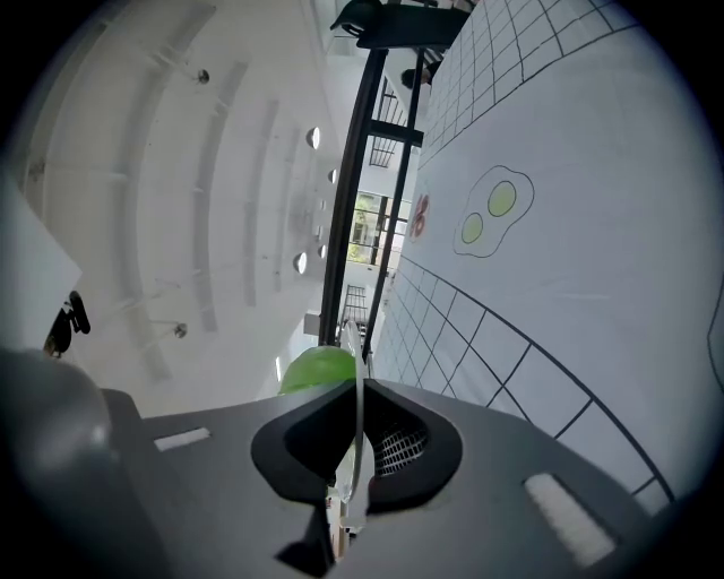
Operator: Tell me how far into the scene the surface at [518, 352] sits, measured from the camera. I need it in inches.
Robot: 5.1 in
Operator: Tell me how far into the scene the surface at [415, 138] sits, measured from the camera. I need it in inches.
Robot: 21.3 in
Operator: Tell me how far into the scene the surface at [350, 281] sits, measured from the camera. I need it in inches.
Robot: 253.4 in
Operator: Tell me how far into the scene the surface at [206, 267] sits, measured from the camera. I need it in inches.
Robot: 94.4 in
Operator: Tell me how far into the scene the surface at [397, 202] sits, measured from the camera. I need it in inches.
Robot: 25.1 in
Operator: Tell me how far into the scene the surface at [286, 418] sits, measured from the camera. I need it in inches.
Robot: 2.3 in
